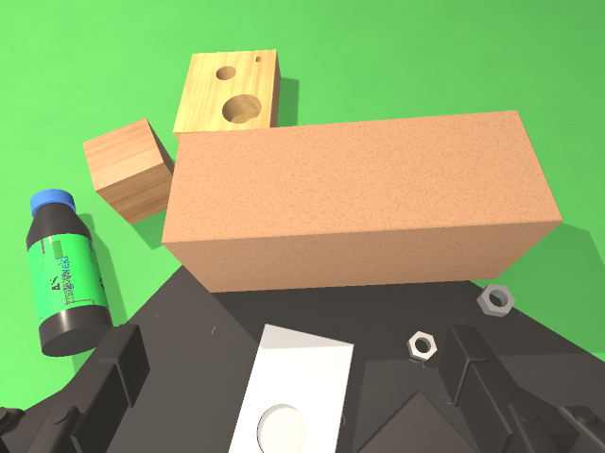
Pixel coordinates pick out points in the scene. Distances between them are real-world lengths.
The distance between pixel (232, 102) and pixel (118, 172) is 120 mm.
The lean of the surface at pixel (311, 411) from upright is 90 deg.
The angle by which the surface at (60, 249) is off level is 26 deg.
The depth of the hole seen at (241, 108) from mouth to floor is 22 mm.
